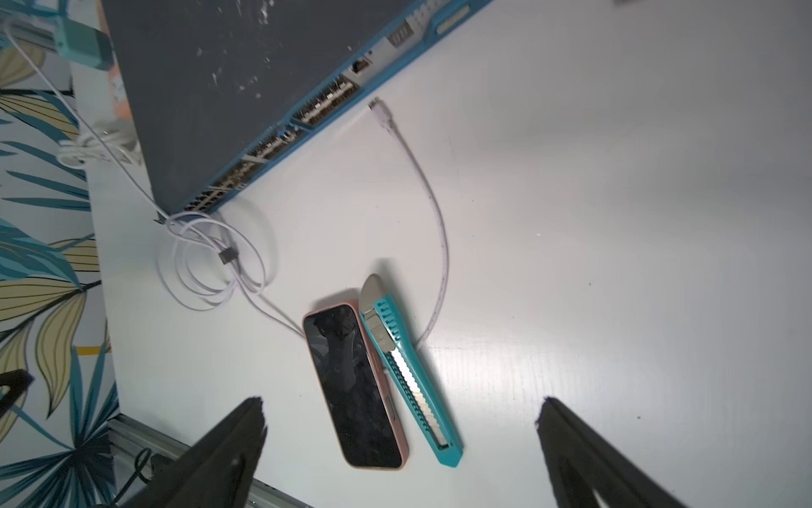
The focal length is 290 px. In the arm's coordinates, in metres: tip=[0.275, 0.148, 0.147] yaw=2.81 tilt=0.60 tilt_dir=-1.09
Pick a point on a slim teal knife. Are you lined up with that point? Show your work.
Slim teal knife: pixel (382, 318)
Where the gripper would land if lowered straight down: (482, 311)
Gap right in the image ≈ -0.077 m
Gap up in the image ≈ -0.010 m
Image right, in the arm's axes = (cos(yaw), sin(yaw)) = (cos(2.81), sin(2.81)) = (-0.946, 0.326)
Image up, in the arm's axes = (-sin(yaw), cos(yaw)) = (-0.326, -0.946)
Move = gap right × image right + gap up × image up = -0.077 × (-0.946, 0.326) + (-0.010) × (-0.326, -0.946) = (0.076, -0.016) m
Goal = tip + move = (0.275, 0.148) + (0.076, -0.016) = (0.351, 0.132) m
Length of the move = √(0.076² + (-0.016)²) = 0.078 m
Lined up (within 0.02 m)? 0.078 ≥ 0.02, so no
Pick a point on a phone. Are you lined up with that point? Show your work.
Phone: pixel (348, 364)
Where the gripper would land if lowered straight down: (482, 311)
Gap right in the image ≈ -0.121 m
Gap up in the image ≈ -0.060 m
Image right, in the arm's axes = (cos(yaw), sin(yaw)) = (cos(2.81), sin(2.81)) = (-0.946, 0.326)
Image up, in the arm's axes = (-sin(yaw), cos(yaw)) = (-0.326, -0.946)
Move = gap right × image right + gap up × image up = -0.121 × (-0.946, 0.326) + (-0.060) × (-0.326, -0.946) = (0.134, 0.017) m
Goal = tip + move = (0.275, 0.148) + (0.134, 0.017) = (0.409, 0.165) m
Length of the move = √(0.134² + 0.017²) = 0.135 m
Lined up (within 0.02 m)? 0.135 ≥ 0.02, so no
